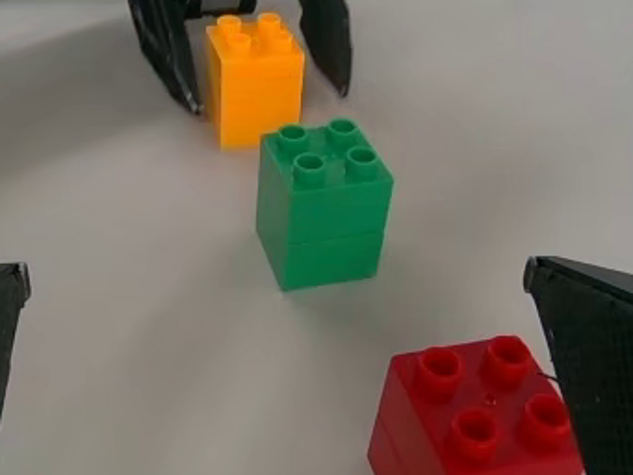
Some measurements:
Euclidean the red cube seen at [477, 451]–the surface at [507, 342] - 3.1 cm
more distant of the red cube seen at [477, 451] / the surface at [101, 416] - the surface at [101, 416]
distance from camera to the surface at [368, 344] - 21.7 cm
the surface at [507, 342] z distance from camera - 16.2 cm
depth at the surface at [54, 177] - 26.2 cm
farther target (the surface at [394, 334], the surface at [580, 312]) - the surface at [394, 334]
